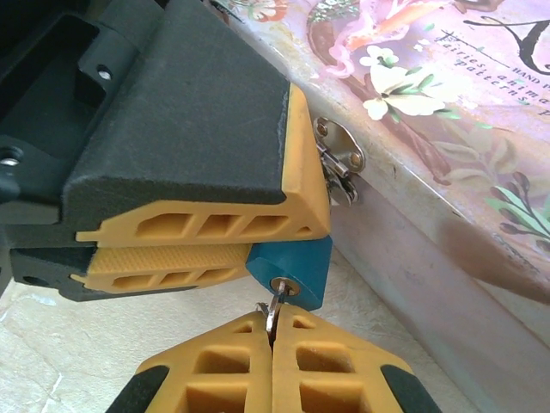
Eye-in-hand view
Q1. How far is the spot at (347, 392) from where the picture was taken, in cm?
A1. 6.0

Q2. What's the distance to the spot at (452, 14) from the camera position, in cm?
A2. 12.6

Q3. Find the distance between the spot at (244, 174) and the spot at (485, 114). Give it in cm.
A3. 7.8

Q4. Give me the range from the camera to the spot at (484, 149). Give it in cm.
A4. 9.1

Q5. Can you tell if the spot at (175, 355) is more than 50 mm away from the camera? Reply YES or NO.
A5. YES

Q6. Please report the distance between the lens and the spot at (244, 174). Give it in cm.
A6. 6.4

